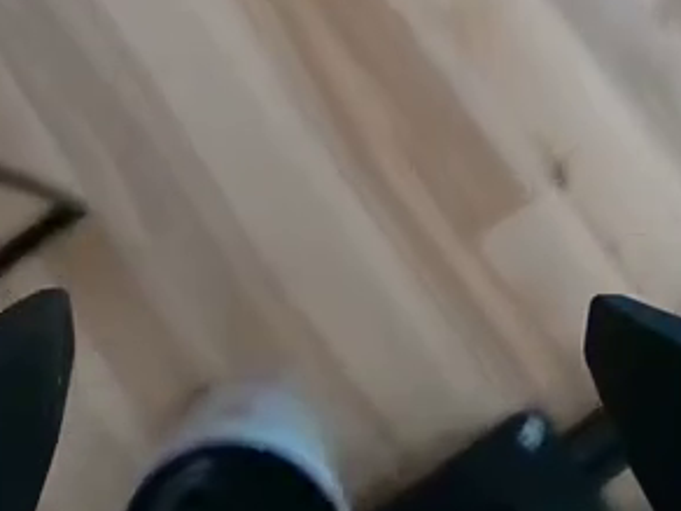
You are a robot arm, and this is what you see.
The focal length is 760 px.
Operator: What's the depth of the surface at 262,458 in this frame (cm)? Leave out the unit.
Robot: 17.9
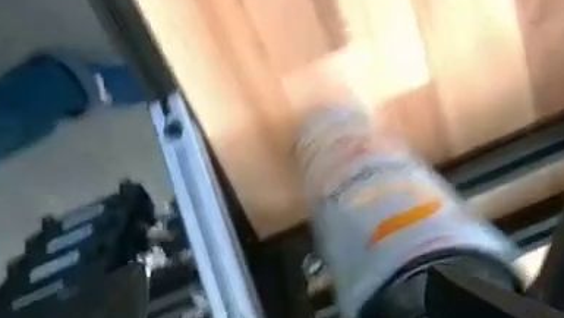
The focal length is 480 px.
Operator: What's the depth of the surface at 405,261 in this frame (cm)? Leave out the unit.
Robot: 13.3
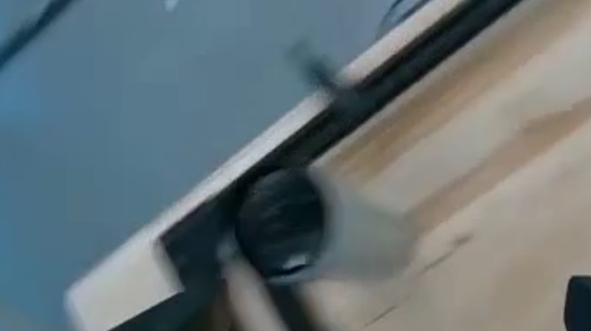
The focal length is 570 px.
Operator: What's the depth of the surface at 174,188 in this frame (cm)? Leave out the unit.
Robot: 155.3
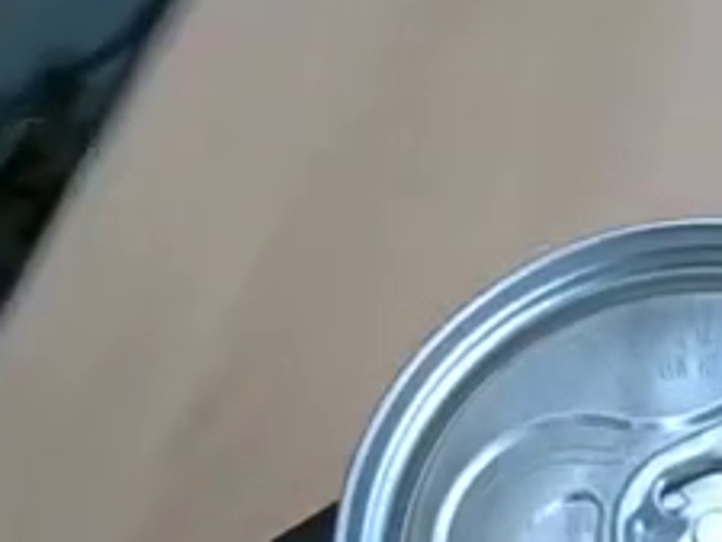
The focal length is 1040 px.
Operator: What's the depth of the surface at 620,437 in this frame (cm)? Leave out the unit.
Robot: 7.3
